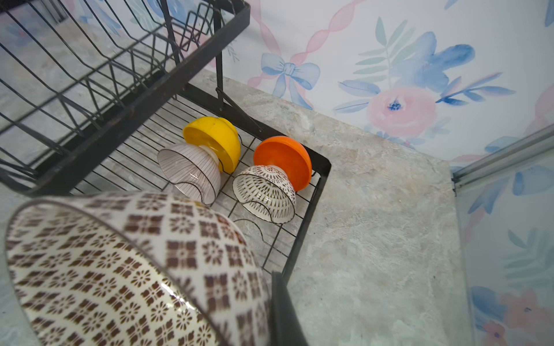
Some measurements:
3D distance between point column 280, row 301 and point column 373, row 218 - 40.2 cm.
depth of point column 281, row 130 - 47.4 cm.
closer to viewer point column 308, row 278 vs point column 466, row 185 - Point column 308, row 278.
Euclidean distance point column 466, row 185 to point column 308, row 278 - 48.0 cm.
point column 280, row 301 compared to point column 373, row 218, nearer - Point column 280, row 301.
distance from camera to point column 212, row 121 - 31.8 cm.
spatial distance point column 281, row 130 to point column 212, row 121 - 20.3 cm.
